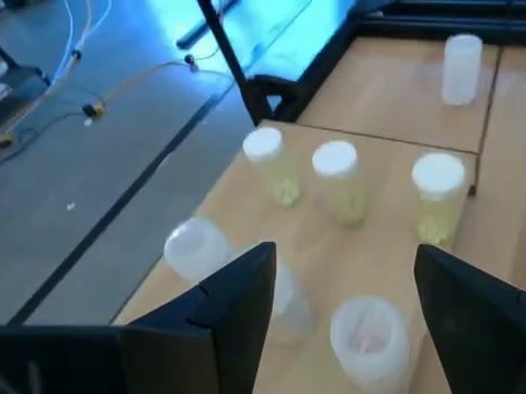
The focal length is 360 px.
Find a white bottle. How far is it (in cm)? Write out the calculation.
Pixel: (461, 49)
Endpoints: (459, 104), (464, 34)
Apparent size = √((464 − 459)² + (104 − 34)²) = 70 px
True size ≈ 6.5 cm
Depth = focal length × true size ÷ apparent size = 360 × 6.5 ÷ 70 = 33.4 cm
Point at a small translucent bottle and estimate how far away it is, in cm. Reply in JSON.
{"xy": [262, 147], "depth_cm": 22.9}
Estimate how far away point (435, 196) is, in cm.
18.3
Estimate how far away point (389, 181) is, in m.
0.265
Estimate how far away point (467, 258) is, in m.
0.265
